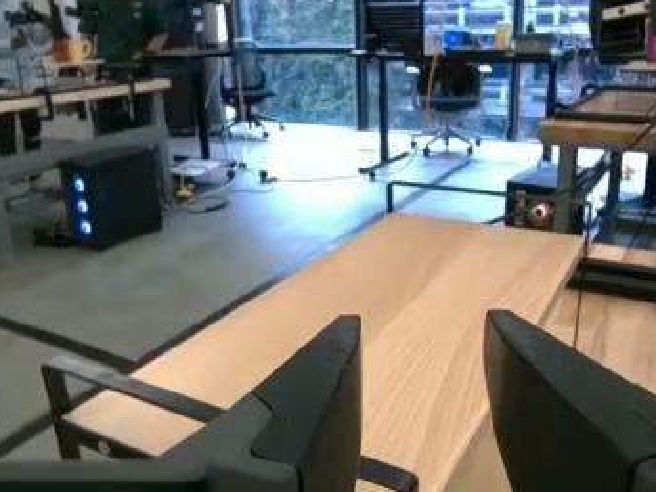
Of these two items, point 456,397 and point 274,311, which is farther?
point 274,311

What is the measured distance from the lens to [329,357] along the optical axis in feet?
0.281

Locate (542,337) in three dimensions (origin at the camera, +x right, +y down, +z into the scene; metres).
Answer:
(0.033, 0.014, 0.092)

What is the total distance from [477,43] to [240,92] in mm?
2152

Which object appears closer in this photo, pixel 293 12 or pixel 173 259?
pixel 173 259

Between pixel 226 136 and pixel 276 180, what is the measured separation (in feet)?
3.027

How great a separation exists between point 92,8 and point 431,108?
79.91 inches

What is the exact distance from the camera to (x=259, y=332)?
0.415 metres

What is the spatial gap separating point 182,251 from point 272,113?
2.264 meters

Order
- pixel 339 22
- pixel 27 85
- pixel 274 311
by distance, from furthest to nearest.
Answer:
pixel 339 22 → pixel 27 85 → pixel 274 311

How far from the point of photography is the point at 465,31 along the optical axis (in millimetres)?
3666

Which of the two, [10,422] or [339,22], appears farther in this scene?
[339,22]

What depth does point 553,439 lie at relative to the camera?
75 mm

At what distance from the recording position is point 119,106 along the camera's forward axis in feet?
11.726

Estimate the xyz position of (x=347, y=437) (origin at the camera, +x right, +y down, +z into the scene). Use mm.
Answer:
(3, 25, 83)

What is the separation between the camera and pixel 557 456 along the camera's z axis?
0.074m

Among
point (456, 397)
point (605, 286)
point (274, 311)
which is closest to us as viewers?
point (456, 397)

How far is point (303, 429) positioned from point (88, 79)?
3.628 m

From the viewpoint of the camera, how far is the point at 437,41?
11.826 ft

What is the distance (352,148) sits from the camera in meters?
4.819

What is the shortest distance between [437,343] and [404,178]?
3.848m

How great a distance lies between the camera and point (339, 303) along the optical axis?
451 mm

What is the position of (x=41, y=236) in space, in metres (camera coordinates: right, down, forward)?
(-1.613, -0.055, 3.581)
